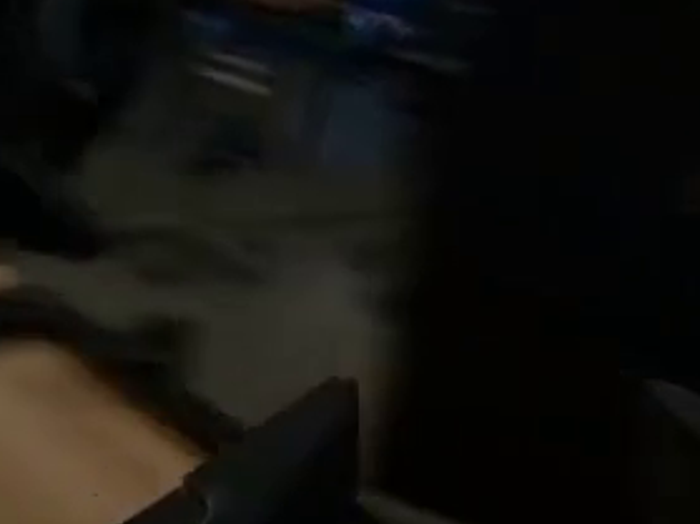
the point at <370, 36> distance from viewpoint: 477 cm.
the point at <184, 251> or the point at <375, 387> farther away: The point at <184, 251>.
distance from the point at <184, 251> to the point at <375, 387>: 116 cm.
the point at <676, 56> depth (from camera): 142 cm.
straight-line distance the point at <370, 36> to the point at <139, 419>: 432 cm.
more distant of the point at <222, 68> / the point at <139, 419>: The point at <222, 68>.
